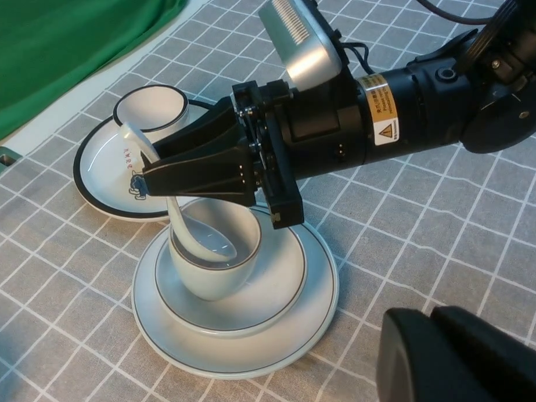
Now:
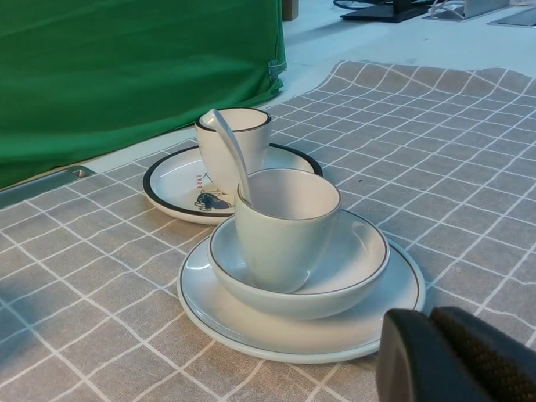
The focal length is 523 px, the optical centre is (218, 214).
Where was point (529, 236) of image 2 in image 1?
[426, 188]
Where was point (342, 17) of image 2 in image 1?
out of view
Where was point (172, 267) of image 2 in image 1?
[123, 277]
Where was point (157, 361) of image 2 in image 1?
[130, 386]
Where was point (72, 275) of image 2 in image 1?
[34, 299]
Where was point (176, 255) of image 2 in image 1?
[124, 260]
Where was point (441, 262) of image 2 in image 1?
[352, 233]
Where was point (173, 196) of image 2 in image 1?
[106, 186]
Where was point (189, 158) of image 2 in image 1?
[112, 131]
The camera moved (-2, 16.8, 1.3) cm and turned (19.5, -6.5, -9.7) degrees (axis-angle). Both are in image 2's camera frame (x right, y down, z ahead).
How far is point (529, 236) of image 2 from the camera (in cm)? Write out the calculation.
Same point in image 1: (426, 188)
Lens distortion: small
Without the rotation = (426, 188) rotated by (-19.5, 6.5, 9.7) degrees = (498, 420)
Shift in y = 420 − 236 = 184 px
Pixels from centre = 420 − 214 = 206 px
Depth = (focal length × move down − pixels from centre × move ahead) / shift = (523 × 16.8 − 206 × 1.3) / 184 = (8786.4 − 267.8) / 184 = 8518.6 / 184 = 46.3 cm
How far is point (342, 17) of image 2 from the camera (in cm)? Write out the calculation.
Same point in image 1: out of view, so can't triangulate
Depth ≈ 149.2 cm
